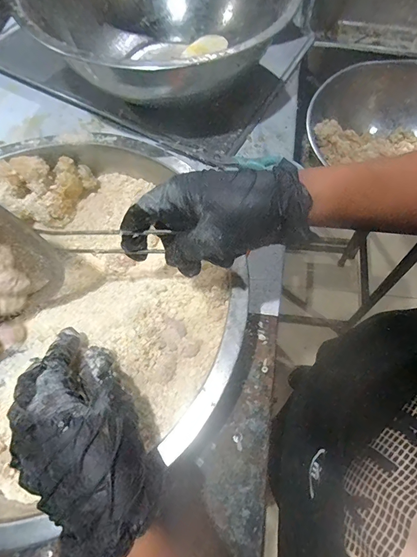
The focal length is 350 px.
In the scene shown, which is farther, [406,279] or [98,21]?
[406,279]

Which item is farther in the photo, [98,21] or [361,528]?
[98,21]

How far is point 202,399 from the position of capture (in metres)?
0.29

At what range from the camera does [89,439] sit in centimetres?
23.4

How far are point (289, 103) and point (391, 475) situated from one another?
49.0 centimetres

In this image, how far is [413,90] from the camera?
1.904 feet

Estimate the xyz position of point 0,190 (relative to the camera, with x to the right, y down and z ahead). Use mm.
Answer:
(-224, -96, 402)

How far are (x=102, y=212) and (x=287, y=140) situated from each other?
270mm

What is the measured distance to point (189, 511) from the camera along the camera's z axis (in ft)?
0.82

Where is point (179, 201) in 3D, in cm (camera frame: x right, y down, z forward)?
(-1.9, -5.2, 23.8)

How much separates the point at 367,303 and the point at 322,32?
69.2 centimetres

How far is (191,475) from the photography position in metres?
0.34

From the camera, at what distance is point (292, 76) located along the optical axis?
0.53 meters

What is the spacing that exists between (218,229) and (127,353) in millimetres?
142

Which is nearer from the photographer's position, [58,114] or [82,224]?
[82,224]

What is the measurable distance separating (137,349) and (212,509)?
0.16 m

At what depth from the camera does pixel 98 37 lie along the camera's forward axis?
0.53 metres

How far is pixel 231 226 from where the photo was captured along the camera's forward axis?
9.08 inches

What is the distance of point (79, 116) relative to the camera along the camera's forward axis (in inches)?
21.01

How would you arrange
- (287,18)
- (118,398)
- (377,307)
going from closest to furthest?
(118,398) < (287,18) < (377,307)

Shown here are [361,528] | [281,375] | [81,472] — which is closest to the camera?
[361,528]

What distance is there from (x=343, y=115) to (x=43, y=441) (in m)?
0.66

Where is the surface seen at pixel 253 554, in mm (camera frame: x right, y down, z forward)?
(41, 237, 309)
